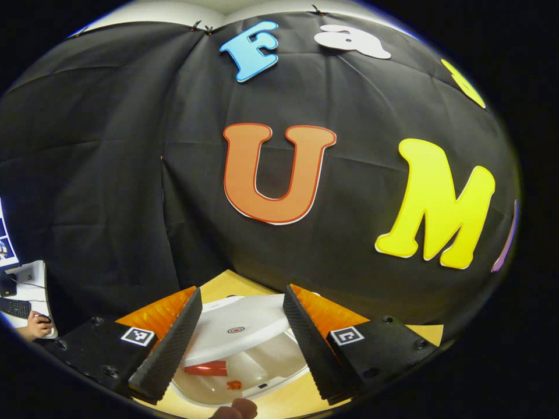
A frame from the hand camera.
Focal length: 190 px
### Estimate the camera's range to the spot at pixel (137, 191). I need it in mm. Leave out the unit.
538

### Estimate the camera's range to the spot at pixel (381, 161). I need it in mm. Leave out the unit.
352

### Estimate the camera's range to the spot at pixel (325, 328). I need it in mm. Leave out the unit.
82

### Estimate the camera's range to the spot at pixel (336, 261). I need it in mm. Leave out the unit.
433

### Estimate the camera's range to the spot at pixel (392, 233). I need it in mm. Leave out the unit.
363

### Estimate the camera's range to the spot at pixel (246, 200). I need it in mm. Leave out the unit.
505

